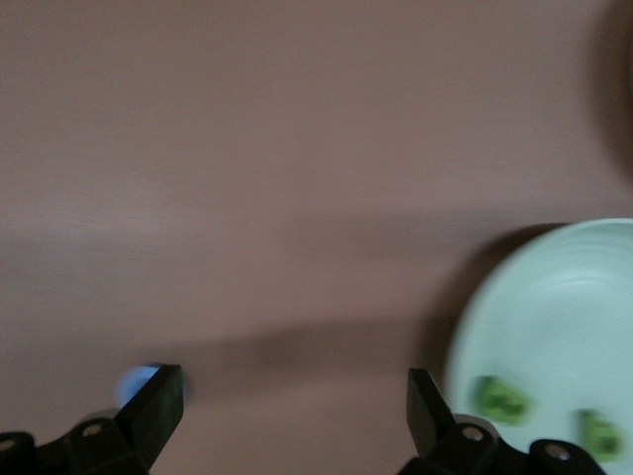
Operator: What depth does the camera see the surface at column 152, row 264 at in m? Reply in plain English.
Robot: About 0.231 m from the camera.
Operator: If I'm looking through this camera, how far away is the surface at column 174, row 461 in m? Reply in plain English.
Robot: I'd say 0.233 m.
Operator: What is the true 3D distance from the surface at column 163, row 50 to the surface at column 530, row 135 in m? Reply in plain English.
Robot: I get 0.238 m.
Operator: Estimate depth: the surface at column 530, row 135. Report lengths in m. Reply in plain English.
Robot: It's 0.249 m away.
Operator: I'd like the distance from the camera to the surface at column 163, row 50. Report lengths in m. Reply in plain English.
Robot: That's 0.230 m.
